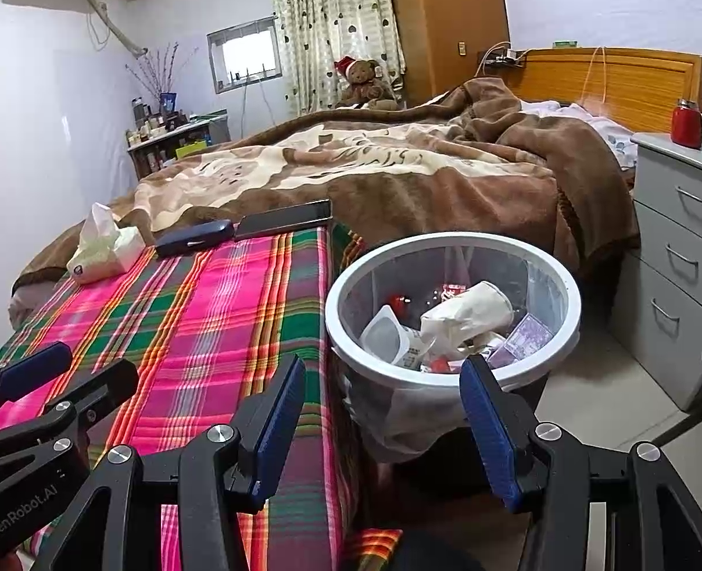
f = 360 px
* **distance to the surface at <293, 8> minus distance to the surface at <594, 379>:** 1.32 metres
* **viewer distance to the surface at <256, 14>:** 2.09 metres
* **range the surface at <203, 18> to the surface at <256, 14>:** 0.43 metres
* **straight-line distance the surface at <594, 379> to the surface at <461, 197>:** 0.56 metres
